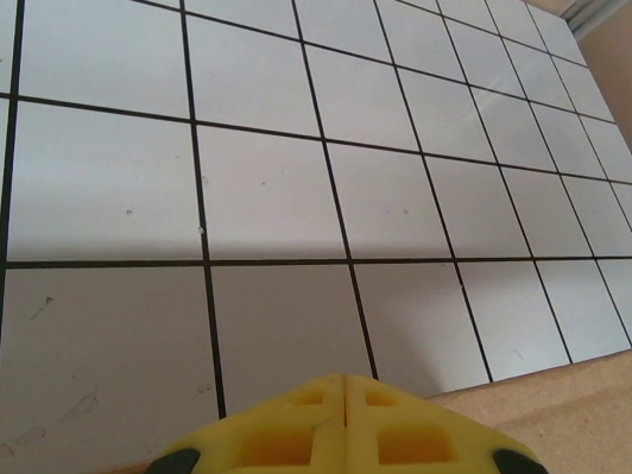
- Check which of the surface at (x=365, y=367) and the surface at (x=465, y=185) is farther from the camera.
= surface at (x=465, y=185)
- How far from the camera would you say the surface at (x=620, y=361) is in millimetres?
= 410
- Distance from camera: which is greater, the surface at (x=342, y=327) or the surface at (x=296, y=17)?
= surface at (x=296, y=17)
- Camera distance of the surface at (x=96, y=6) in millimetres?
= 316
